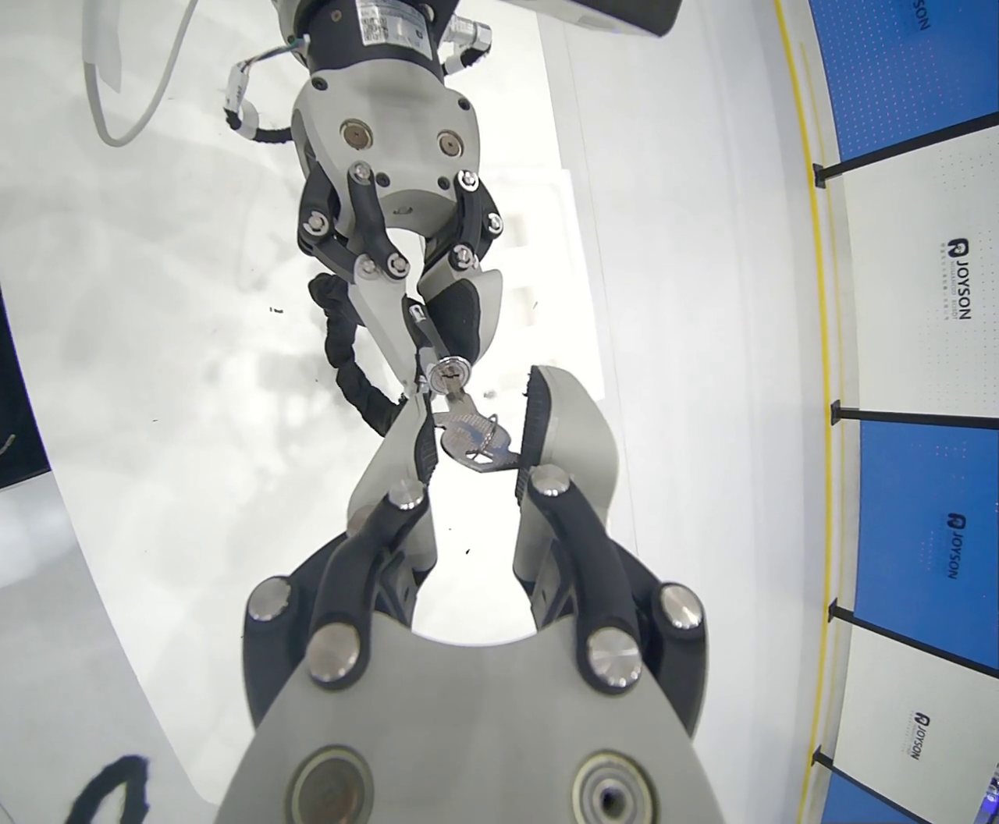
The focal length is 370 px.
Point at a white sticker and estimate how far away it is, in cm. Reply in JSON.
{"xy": [386, 21], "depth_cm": 14.2}
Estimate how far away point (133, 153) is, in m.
0.303
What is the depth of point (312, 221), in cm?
14.2
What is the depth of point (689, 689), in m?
0.059
